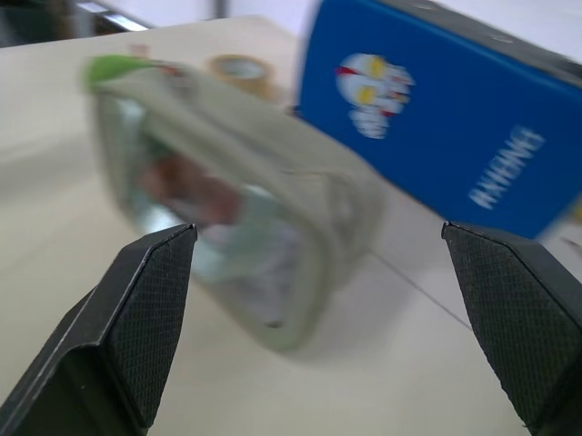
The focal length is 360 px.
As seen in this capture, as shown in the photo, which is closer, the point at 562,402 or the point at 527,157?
the point at 562,402

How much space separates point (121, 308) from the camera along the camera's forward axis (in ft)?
0.199

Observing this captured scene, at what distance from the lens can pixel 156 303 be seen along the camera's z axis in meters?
0.073

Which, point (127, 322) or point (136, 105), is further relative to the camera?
point (136, 105)

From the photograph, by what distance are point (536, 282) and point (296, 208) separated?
14.6 cm

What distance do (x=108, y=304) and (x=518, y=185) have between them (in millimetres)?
396

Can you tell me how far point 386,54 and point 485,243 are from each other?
1.227 feet

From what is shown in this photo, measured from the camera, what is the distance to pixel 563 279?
0.212 ft

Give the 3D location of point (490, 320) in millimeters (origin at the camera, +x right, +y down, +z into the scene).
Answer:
(45, 23, 79)

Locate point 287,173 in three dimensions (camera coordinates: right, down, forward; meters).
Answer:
(0.001, -0.027, 0.223)

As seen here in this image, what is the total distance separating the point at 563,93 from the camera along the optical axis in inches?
12.07

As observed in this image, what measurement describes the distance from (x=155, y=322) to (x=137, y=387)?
0.040 ft

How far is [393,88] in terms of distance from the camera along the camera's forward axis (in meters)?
0.407

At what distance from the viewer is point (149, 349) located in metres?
0.069

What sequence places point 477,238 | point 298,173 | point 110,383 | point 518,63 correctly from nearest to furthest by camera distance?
point 110,383, point 477,238, point 298,173, point 518,63

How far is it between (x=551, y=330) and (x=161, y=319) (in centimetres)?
7.3

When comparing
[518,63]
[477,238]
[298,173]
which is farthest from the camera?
[518,63]

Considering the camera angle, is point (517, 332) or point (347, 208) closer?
point (517, 332)

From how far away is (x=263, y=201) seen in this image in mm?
217

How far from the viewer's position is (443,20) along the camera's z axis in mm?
373

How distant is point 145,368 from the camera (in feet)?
0.220

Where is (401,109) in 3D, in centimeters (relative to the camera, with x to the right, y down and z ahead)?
(13.1, -12.3, 40.9)

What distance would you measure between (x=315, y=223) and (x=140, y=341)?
145 mm
